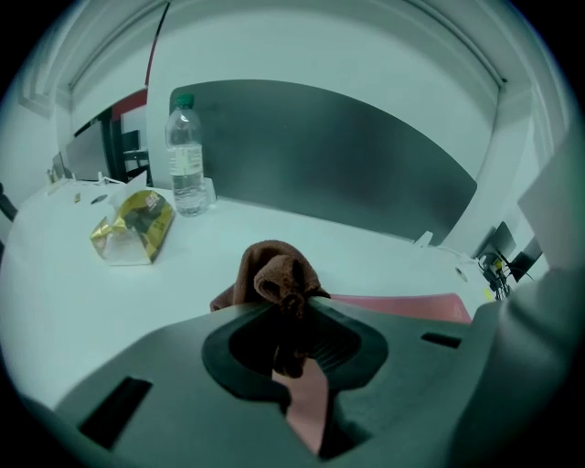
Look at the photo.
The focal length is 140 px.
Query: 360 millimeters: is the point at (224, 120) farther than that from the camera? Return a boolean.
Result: false
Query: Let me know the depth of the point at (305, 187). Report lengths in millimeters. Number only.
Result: 270
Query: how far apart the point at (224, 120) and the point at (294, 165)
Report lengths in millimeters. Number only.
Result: 157
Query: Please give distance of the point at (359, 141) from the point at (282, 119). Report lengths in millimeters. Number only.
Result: 138
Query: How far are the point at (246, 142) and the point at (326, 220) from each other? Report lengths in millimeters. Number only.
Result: 235
